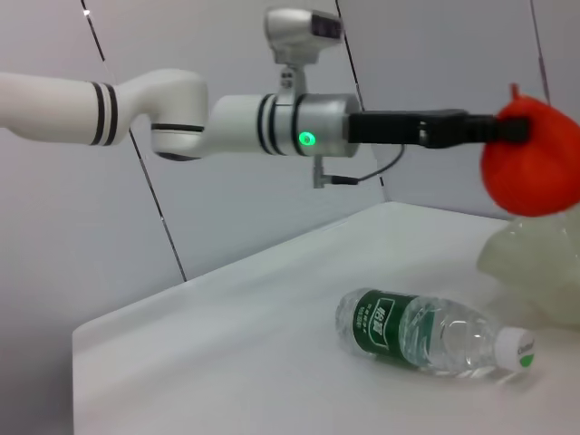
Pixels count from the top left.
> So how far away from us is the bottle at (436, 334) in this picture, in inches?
about 17.6 inches
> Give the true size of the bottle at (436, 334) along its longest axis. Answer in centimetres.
about 18.5 centimetres
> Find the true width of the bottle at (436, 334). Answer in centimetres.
about 5.9 centimetres
